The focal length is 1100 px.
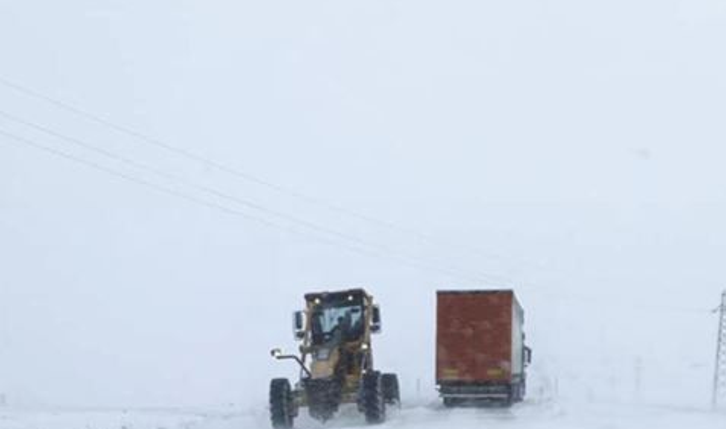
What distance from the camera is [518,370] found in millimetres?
39291

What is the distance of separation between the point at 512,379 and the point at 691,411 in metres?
5.77

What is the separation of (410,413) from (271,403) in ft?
25.8

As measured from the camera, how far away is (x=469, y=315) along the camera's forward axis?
36.4m

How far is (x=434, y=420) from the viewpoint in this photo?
2768 cm

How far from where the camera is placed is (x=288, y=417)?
25.5 meters

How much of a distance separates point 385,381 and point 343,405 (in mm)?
1687

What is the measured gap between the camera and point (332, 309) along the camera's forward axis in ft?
93.2

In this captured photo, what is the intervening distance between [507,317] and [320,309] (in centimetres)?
982

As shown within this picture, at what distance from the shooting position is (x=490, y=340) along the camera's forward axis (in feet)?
118

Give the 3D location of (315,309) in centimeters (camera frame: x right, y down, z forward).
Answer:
(-122, 246, 2832)

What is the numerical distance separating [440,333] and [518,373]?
14.2 ft

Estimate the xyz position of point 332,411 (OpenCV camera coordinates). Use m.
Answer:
(-0.74, 4.78, 26.61)

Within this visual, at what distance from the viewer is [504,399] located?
3601 centimetres

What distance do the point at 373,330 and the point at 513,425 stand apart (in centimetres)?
466

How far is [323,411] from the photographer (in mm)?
26531

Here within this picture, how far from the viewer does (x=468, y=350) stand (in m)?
36.0

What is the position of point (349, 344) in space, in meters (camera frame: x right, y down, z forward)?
(-0.35, 3.31, 27.89)
